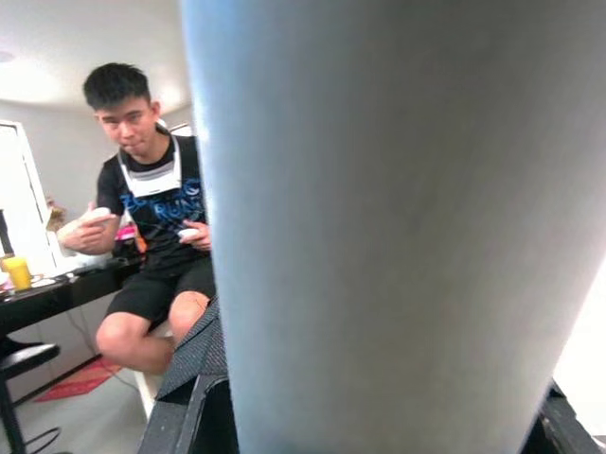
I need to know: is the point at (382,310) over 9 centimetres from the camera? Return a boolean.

false

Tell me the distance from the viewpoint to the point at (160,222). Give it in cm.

114.4 centimetres

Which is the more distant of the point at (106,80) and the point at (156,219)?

the point at (156,219)

